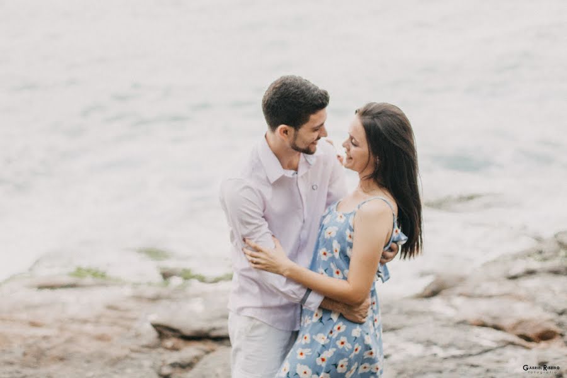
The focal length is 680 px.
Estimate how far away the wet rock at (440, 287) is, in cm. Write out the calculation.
Edges: (415, 297), (460, 275)
Real size ≈ 35.2 cm
Size in the image = sqrt((460 - 415)^2 + (297 - 275)^2) = 50 px
Distance = focal length * real size / size in the image = 680 * 35.2 / 50 = 478.7 cm
